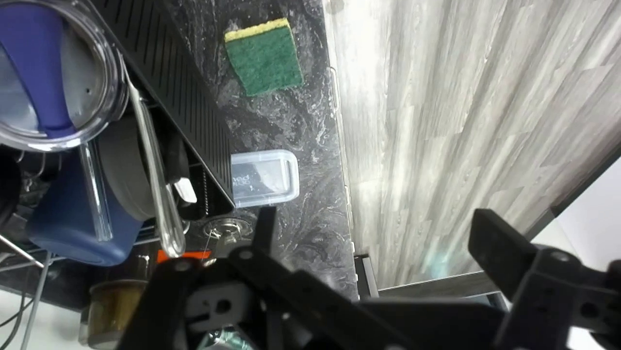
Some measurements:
Does a 200 millimeters opening suffice to grasp the sponge at (266, 61) across its width? (yes/no) Yes.
How far off is the long metal utensil at (155, 167) from whoever took this picture? 230 millimeters.
How far does the camera sit from the sponge at (266, 61)? 394 millimeters.
